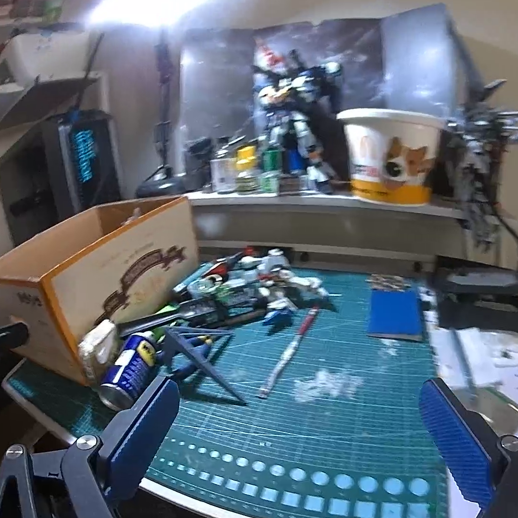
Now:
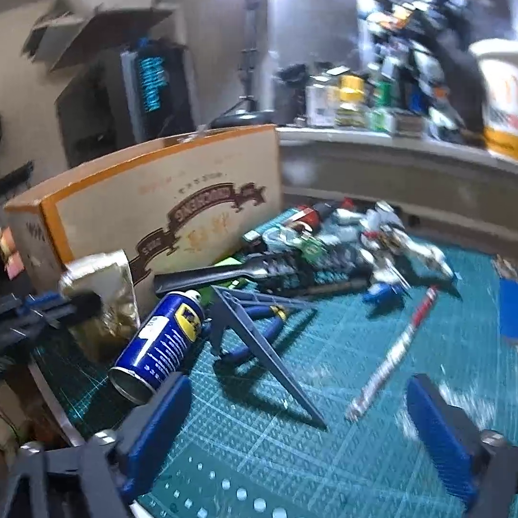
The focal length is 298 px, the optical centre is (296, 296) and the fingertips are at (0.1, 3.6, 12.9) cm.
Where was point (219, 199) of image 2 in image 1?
[152, 263]
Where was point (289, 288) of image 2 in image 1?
[211, 322]
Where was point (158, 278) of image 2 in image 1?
[119, 326]
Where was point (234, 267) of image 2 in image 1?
[171, 312]
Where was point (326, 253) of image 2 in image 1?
[233, 294]
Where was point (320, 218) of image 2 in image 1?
[228, 268]
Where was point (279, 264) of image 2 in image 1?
[202, 306]
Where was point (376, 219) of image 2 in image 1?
[269, 263]
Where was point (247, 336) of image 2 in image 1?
[191, 356]
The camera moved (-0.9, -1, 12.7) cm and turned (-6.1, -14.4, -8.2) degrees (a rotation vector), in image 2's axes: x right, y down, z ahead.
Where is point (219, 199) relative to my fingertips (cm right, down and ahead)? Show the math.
Same point in image 1: (152, 263)
Lens distortion: too large to triangulate
Depth by eye ≈ 32.6 cm
Right of the camera ≈ -9.0 cm
Down from the camera ≈ -11.4 cm
Offset = (right, down, depth) - fingertips = (-9.0, -11.4, 32.6) - (0.1, 3.6, 12.9) = (-9.1, -15.0, 19.7) cm
Between the fingers? no
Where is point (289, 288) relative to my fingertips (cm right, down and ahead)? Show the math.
Same point in image 1: (211, 322)
Lens distortion: small
With the camera's turn undone = (211, 322) rotated by (6.1, 14.4, 8.2) degrees = (288, 283)
Parallax in y = 283 - 288 = -5 px, too small to triangulate
Depth by eye ≈ 29.6 cm
Right of the camera = (x - centre x) * depth / focal length = (289 - 296) * 29.6 / 298 = -0.7 cm
Down from the camera = (y - centre y) * depth / focal length = (288 - 296) * 29.6 / 298 = -0.8 cm
Offset = (right, down, depth) - fingertips = (-0.7, -0.8, 29.6) - (0.1, 3.6, 12.9) = (-0.8, -4.4, 16.7) cm
Between the fingers? no
